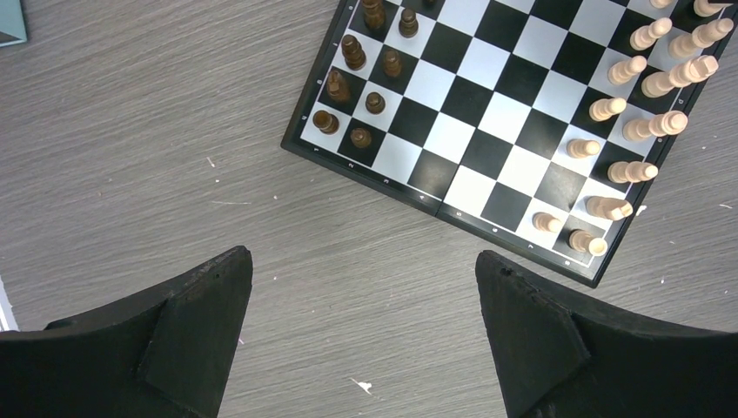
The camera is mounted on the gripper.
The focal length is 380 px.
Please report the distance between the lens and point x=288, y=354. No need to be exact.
34 cm
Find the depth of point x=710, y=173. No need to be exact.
30 cm
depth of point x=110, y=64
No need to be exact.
34 cm
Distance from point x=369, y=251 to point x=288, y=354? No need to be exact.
12 cm
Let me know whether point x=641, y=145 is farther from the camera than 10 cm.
yes
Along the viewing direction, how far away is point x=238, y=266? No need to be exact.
13 cm
